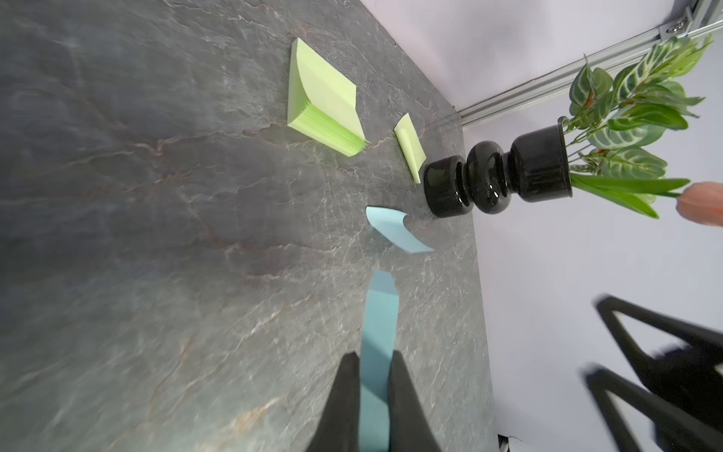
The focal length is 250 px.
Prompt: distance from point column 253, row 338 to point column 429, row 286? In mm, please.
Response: It comes to 265 mm.

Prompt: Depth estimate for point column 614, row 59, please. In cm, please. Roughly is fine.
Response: Close to 48 cm.

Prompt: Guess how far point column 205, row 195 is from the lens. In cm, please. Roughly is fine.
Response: It's roughly 16 cm from the lens.

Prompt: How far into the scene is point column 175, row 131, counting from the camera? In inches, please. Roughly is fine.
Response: Roughly 6 in from the viewpoint.

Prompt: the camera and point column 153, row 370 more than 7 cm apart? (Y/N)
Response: Y

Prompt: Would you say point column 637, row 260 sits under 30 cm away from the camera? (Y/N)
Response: N

